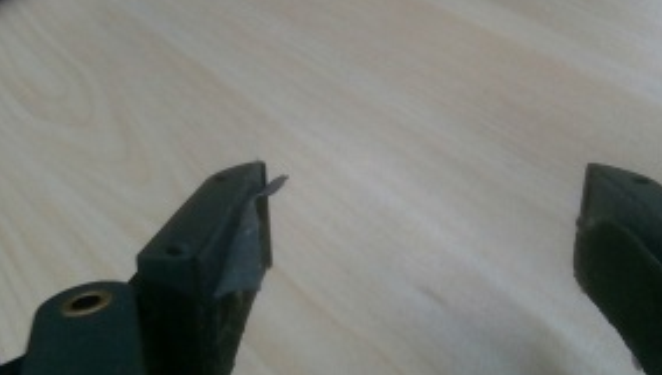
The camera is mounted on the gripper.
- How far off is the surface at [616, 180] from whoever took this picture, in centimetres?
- 8.2 centimetres
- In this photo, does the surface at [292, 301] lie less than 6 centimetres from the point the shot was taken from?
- no
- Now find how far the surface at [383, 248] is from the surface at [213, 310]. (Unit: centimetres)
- 8.4 centimetres
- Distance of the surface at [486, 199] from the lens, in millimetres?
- 151 millimetres
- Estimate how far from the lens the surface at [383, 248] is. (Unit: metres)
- 0.150 metres
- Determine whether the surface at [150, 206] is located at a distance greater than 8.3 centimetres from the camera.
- yes
